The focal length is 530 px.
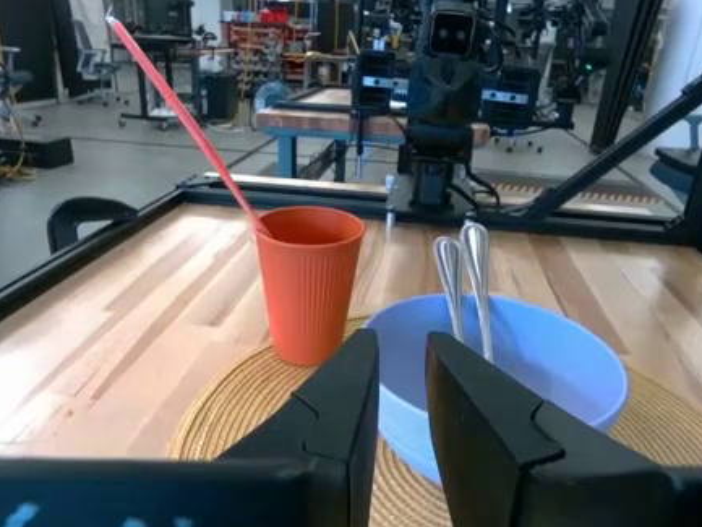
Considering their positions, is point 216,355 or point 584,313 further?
point 584,313

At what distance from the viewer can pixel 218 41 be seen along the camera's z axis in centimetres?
517.9

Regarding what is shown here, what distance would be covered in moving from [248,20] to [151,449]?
5.34 metres

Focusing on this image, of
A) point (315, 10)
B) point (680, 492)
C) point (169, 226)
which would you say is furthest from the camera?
point (315, 10)

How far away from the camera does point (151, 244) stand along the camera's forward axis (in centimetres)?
66.1

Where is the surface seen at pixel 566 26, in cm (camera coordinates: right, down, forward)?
(70.2, -77.1, 168.7)

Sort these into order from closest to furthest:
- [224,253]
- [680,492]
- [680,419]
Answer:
1. [680,492]
2. [680,419]
3. [224,253]

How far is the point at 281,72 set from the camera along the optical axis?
5.09m

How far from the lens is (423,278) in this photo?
0.60 meters

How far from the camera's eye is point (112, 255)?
2.044 feet

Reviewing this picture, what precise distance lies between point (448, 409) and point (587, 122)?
5.91 meters

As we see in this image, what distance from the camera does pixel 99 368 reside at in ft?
1.37

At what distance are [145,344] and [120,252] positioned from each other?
0.23 meters

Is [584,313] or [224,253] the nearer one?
[584,313]

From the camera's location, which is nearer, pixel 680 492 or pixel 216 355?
pixel 680 492

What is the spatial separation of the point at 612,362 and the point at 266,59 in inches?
208.01

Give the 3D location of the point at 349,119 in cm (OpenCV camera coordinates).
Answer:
(-0.5, -51.1, 186.4)

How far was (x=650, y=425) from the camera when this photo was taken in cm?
36.8

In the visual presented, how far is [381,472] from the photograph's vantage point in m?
0.32

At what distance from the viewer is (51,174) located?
14.418 feet

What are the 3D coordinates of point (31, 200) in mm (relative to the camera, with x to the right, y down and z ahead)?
(-2262, -448, 3747)

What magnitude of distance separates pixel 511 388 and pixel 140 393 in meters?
0.37

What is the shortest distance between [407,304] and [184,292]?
0.27m
